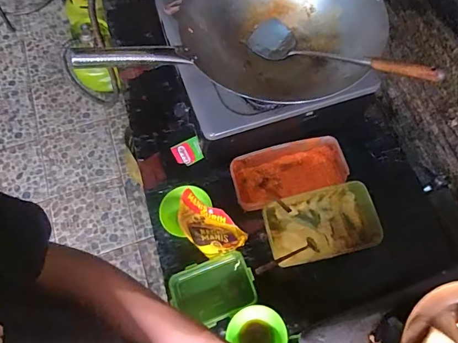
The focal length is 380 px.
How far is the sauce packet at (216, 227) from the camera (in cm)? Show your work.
Edge pixels: (182, 191), (241, 247)
Actual size ≈ 15.3 cm
Size in pixels = sqrt((241 - 182)^2 + (247 - 191)^2) = 81 px
Depth = focal length * actual size / size in pixels = 380 * 15.3 / 81 = 71.8 cm
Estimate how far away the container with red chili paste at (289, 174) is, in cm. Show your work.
Edge pixels: (234, 188), (342, 152)
Actual size ≈ 26.5 cm
Size in pixels = sqrt((342 - 234)^2 + (188 - 152)^2) = 114 px
Depth = focal length * actual size / size in pixels = 380 * 26.5 / 114 = 88.3 cm
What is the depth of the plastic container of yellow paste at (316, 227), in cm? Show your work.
Edge pixels: (268, 240), (377, 212)
Actual size ≈ 24.3 cm
Size in pixels = sqrt((377 - 268)^2 + (240 - 212)^2) = 113 px
Depth = focal length * actual size / size in pixels = 380 * 24.3 / 113 = 81.7 cm
